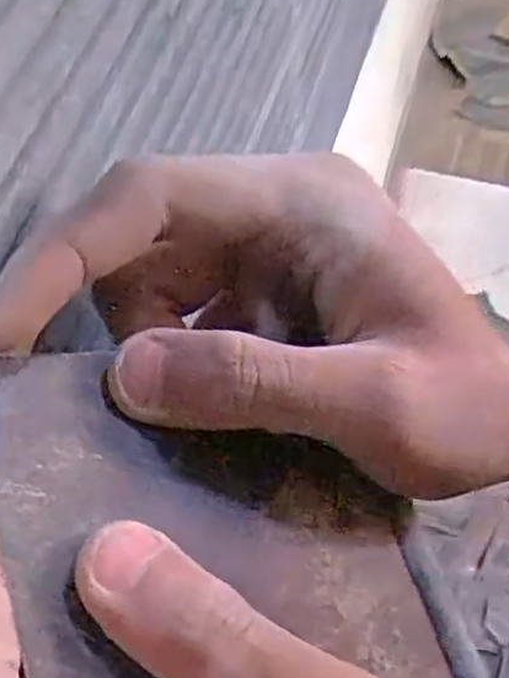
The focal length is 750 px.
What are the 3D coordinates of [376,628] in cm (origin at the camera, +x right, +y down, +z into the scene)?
(2.9, 6.8, 16.6)

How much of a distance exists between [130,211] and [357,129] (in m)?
1.253

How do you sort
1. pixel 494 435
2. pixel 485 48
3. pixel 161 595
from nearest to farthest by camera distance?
pixel 161 595
pixel 494 435
pixel 485 48

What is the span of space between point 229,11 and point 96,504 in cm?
18.7

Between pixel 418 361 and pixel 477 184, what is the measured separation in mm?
863

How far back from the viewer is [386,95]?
1.261 metres

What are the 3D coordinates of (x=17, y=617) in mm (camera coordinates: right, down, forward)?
(-43, 51, 133)

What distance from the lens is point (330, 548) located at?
171mm

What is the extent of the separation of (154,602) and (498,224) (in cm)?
87.7

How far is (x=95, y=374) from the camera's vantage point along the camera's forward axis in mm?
167

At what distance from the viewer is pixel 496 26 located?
46.05 inches

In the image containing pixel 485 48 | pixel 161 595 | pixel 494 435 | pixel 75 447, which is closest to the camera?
pixel 161 595

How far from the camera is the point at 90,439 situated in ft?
0.521

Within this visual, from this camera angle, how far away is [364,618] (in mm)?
166

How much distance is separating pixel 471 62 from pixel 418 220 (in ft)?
1.091

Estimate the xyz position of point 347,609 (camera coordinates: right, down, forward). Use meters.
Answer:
(0.022, 0.063, 0.165)

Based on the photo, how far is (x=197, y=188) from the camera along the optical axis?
0.532 feet

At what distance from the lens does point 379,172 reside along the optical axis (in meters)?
1.371

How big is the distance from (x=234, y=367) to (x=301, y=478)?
3.9 cm

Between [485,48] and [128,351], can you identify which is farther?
[485,48]

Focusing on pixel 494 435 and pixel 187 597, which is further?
pixel 494 435

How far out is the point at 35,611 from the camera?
0.445ft
